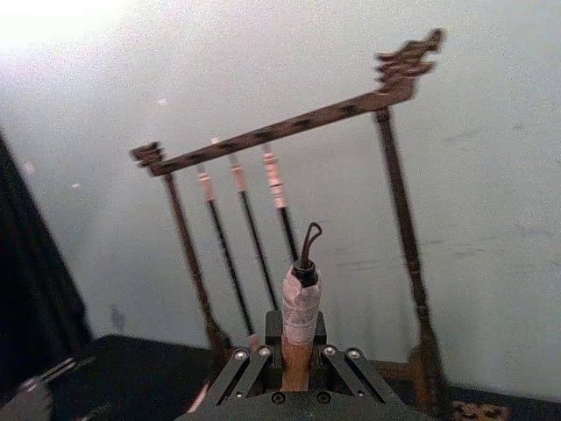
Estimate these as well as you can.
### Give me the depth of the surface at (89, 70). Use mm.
611

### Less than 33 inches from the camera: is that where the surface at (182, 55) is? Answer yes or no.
Yes

